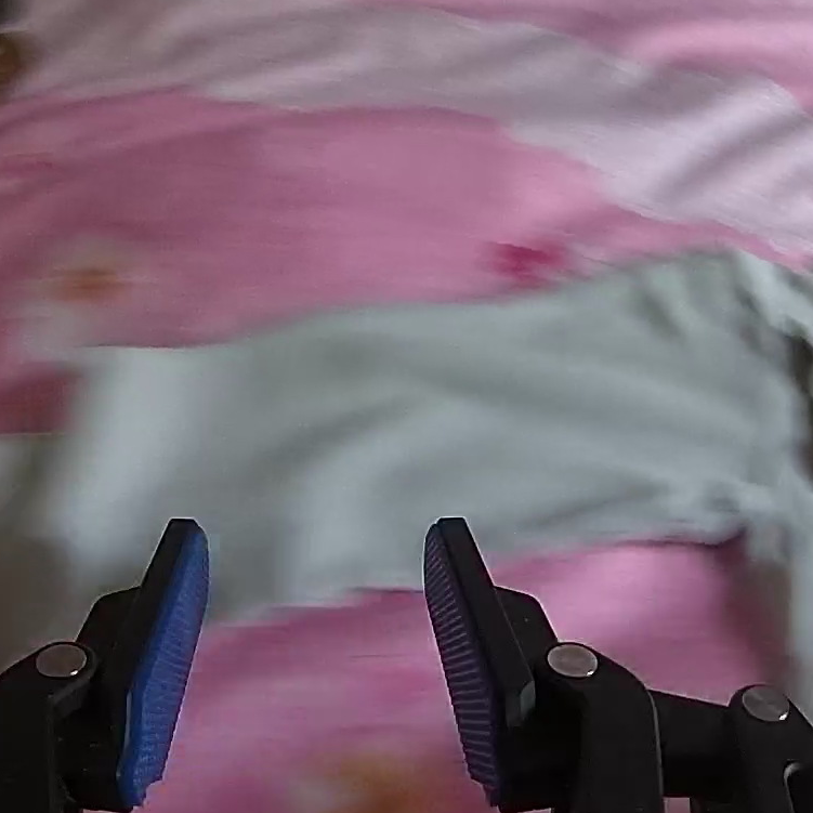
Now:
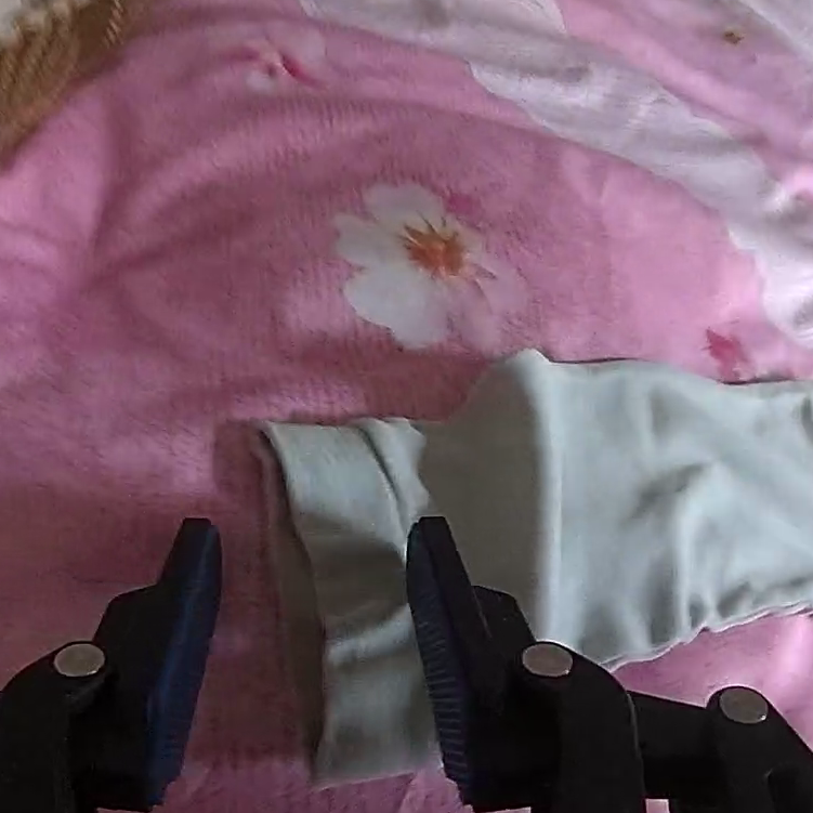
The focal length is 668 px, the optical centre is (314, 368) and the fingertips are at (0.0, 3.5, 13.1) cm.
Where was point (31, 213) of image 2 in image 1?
out of view
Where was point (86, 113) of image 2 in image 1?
out of view
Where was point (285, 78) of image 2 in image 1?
[23, 173]
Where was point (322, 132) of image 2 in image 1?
[32, 214]
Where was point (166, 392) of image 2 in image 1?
out of view
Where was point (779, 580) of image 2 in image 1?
[547, 513]
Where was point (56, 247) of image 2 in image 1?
out of view
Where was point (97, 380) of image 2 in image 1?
out of view
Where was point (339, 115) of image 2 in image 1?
[51, 192]
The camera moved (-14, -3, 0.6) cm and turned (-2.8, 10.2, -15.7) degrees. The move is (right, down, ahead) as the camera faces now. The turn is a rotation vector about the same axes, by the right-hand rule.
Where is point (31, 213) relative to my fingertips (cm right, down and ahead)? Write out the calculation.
In image 1: out of view, so can't triangulate
Depth ≈ 19.9 cm
Right of the camera ≈ -9.2 cm
Down from the camera ≈ -5.0 cm
Offset = (right, down, depth) - fingertips = (-9.2, -5.0, 19.9) - (0.0, 3.5, 13.1) = (-9.2, -8.5, 6.8) cm
Between the fingers? no
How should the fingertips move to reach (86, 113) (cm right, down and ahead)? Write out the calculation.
In image 1: out of view, so can't triangulate
Depth ≈ 22.0 cm
Right of the camera ≈ -8.3 cm
Down from the camera ≈ -9.3 cm
Offset = (right, down, depth) - fingertips = (-8.3, -9.3, 22.0) - (0.0, 3.5, 13.1) = (-8.3, -12.8, 8.9) cm
Between the fingers? no
